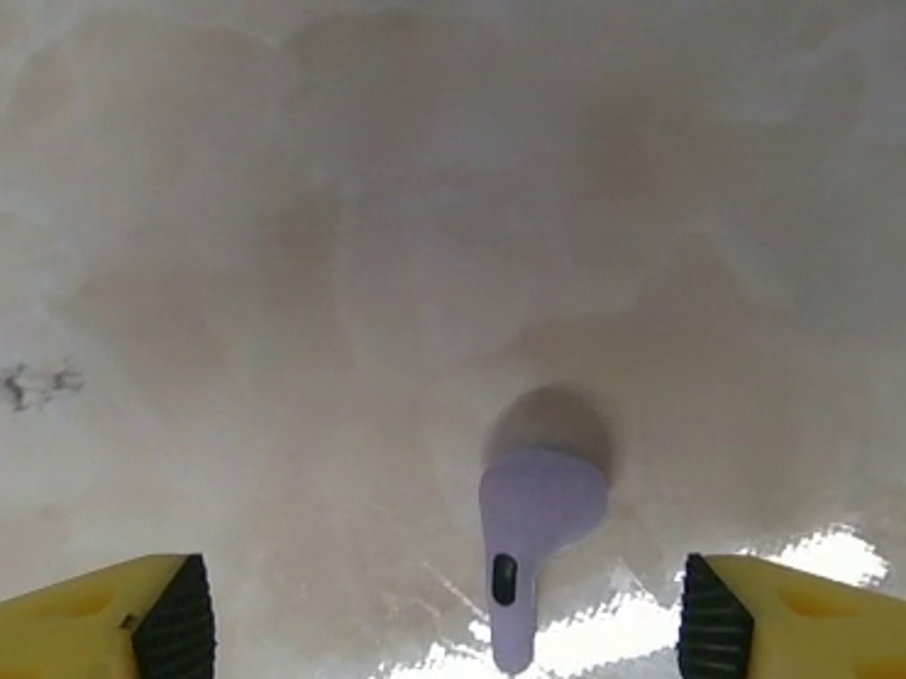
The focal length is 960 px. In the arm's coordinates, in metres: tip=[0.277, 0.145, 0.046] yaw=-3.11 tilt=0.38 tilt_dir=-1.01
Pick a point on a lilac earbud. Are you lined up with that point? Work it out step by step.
Lilac earbud: pixel (533, 531)
Where the gripper would land: (495, 481)
Offset right in the picture ≈ 0.006 m
Offset up in the picture ≈ -0.005 m
Picture right, in the arm's axes = (cos(yaw), sin(yaw)) = (cos(-3.11), sin(-3.11)) = (-1.000, -0.032)
Picture up, in the arm's axes = (-sin(yaw), cos(yaw)) = (0.032, -1.000)
Move = offset right · picture right + offset up · picture up = 0.006 · (-1.000, -0.032) + (-0.005) · (0.032, -1.000) = (-0.006, 0.005) m
New position = tip + move = (0.277, 0.145) + (-0.006, 0.005) = (0.271, 0.150) m
Length of the move = √((-0.006)² + 0.005²) = 0.008 m
Lined up (within 0.02 m)? 0.008 < 0.02, so yes
